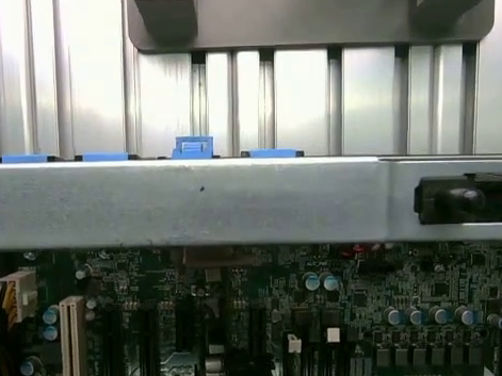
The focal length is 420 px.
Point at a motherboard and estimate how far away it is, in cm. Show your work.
Location: (395, 326)
Opposite edges: (21, 343), (500, 343)
Size in the image = 500 - 21 = 479 px
Actual size: about 27.5 cm
Depth = focal length * actual size / size in the image = 420 * 27.5 / 479 = 24.1 cm
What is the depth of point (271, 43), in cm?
24.1
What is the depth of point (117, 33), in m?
0.24
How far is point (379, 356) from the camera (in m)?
0.23
